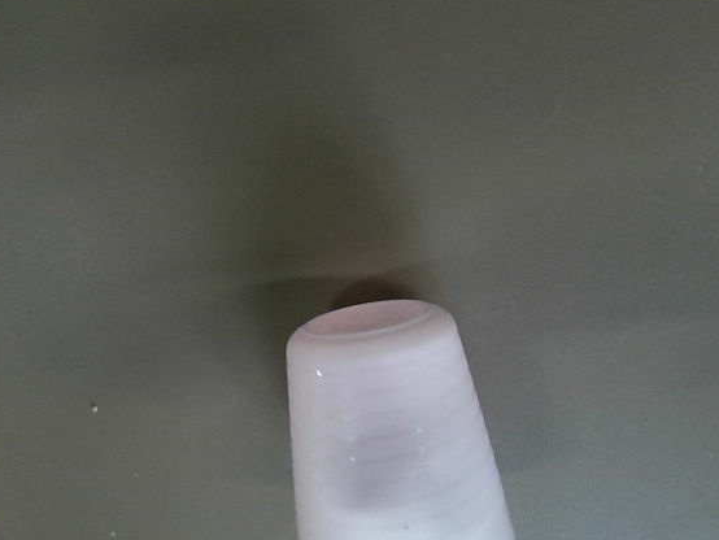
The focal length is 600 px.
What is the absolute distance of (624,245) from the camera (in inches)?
8.42

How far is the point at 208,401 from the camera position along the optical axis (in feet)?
0.825

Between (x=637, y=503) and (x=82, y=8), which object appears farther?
(x=637, y=503)

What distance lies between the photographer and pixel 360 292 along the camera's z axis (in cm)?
23.0

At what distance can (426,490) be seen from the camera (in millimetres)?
178

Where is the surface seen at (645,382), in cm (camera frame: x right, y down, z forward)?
(10.9, 4.3, 22.7)

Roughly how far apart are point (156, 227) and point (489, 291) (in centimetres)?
13.0

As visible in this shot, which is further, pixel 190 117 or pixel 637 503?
pixel 637 503

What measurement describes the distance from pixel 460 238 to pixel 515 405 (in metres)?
0.072

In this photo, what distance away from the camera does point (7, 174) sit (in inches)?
9.18

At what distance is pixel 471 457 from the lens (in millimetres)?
185

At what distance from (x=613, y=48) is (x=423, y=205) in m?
0.080

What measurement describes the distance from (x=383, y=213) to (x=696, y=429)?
147mm

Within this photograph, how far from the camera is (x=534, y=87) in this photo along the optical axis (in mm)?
203

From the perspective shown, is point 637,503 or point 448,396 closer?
point 448,396

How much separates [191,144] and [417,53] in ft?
0.287

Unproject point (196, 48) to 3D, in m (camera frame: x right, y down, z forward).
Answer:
(-0.057, -0.078, 0.212)

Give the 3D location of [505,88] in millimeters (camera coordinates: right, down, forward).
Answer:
(49, -61, 204)

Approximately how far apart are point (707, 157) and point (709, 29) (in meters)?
0.041

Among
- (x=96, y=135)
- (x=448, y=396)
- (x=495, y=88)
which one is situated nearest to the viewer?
(x=448, y=396)

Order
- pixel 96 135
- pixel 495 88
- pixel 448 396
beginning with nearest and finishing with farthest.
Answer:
1. pixel 448 396
2. pixel 495 88
3. pixel 96 135

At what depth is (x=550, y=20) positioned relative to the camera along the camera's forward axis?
0.644 feet

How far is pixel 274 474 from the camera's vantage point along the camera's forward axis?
0.847ft
